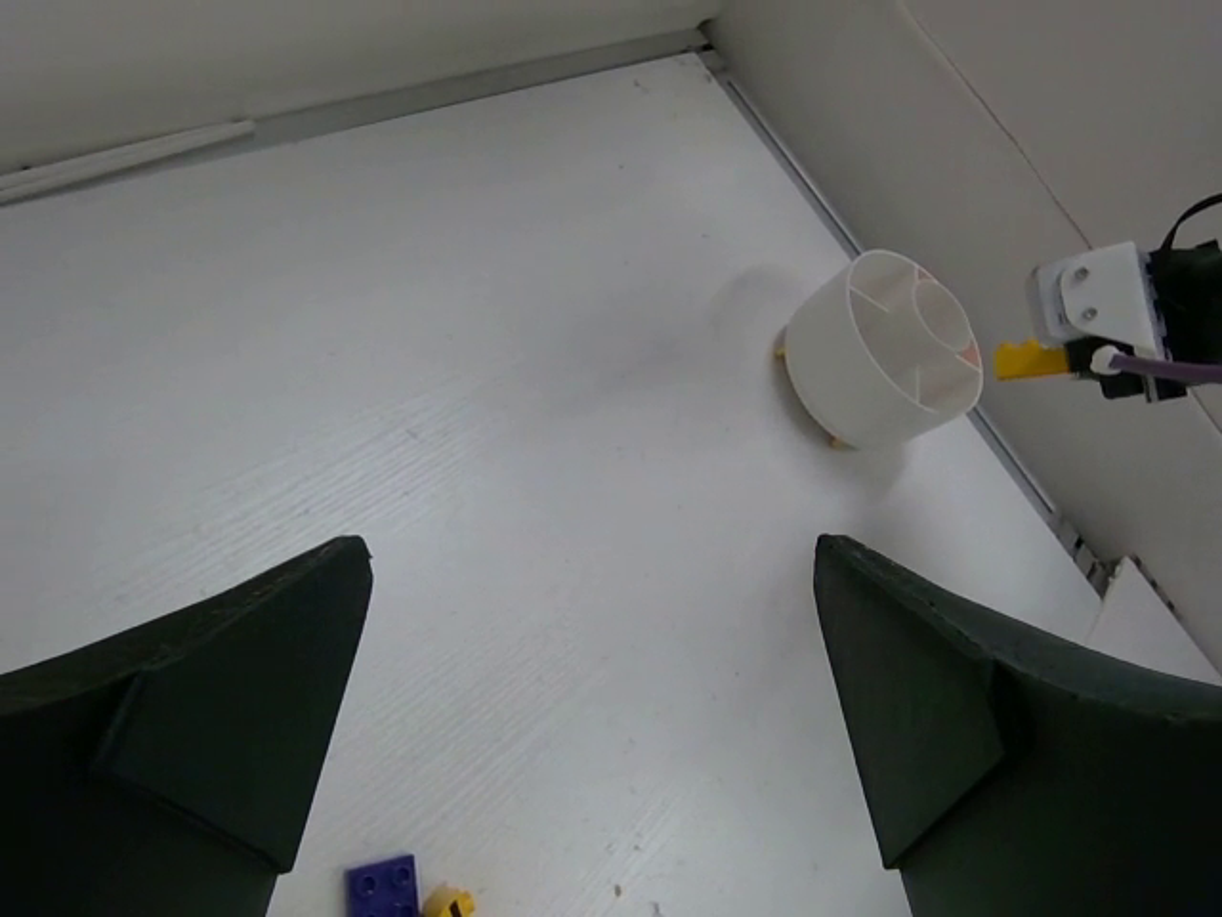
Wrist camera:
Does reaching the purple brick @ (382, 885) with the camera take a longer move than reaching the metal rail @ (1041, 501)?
No.
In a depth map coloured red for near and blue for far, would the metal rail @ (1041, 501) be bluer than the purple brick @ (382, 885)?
Yes.
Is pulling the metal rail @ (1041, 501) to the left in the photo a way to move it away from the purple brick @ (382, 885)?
No.
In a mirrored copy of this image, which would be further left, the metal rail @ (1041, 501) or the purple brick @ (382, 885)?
The metal rail.
